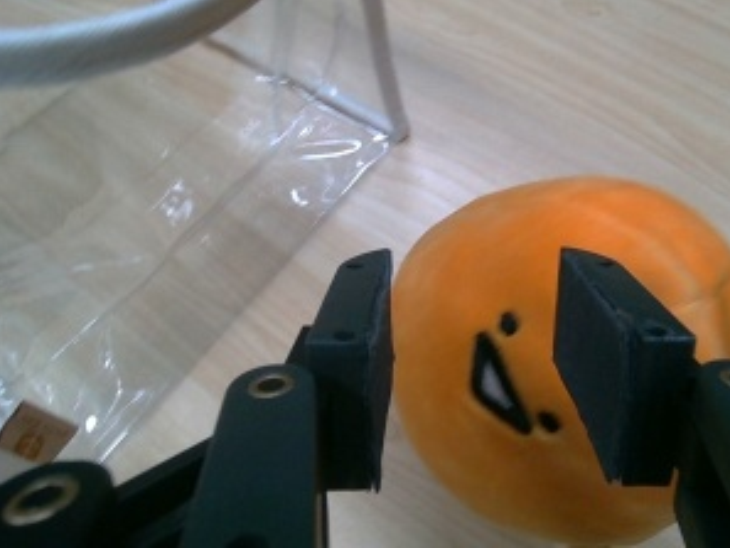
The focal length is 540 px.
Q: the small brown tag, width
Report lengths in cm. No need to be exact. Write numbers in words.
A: two centimetres
